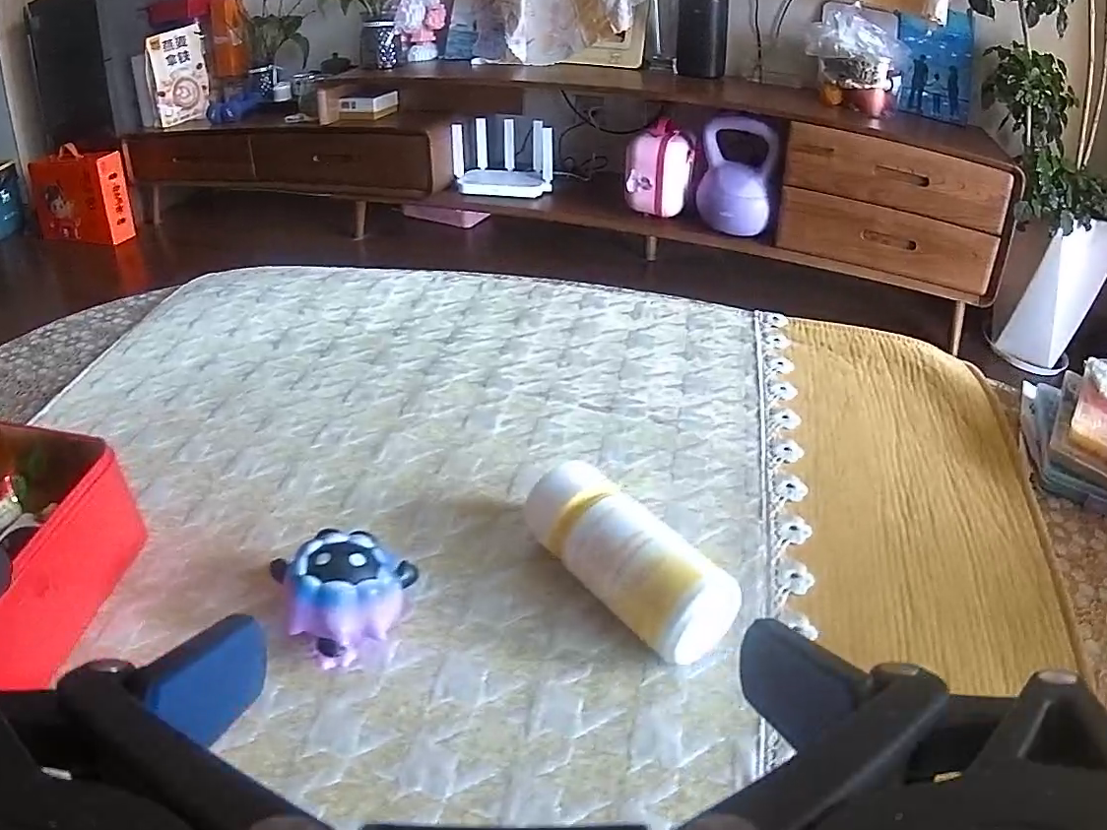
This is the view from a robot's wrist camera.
<question>Tell me if the toy @ (344, 582) is up or down from the red box @ (76, 191) in this photo.
1: down
2: up</question>
<answer>1</answer>
<question>With an aperture of 7 centimetres, is the gripper wide enough for the bottle @ (612, 542)?
1: No
2: Yes</question>
<answer>2</answer>
<question>Pretend the robot grabs the wooden sideboard @ (896, 200) and brings it to the toy @ (344, 582). Does the gripper carry it left or right in the frame?
1: right
2: left</question>
<answer>2</answer>
<question>Seen from the wrist camera, is moving the toy @ (344, 582) toward the bottle @ (612, 542) a move to the right or to the left?
1: right
2: left</question>
<answer>1</answer>
<question>Would a robot that picked up the bottle @ (612, 542) and carried it to the red box @ (76, 191) need to move it farther from the camera or closer to the camera?
1: farther
2: closer</question>
<answer>1</answer>
<question>Horizontal direction for moving the wooden sideboard @ (896, 200) to the red box @ (76, 191)? (left/right)
1: right
2: left</question>
<answer>2</answer>
<question>Tell me whether the wooden sideboard @ (896, 200) needs to go down or up in the image to reach the bottle @ (612, 542).
1: up
2: down</question>
<answer>2</answer>
<question>relative to the camera, is the wooden sideboard @ (896, 200) farther or closer than the toy @ (344, 582)?
1: farther
2: closer</question>
<answer>1</answer>
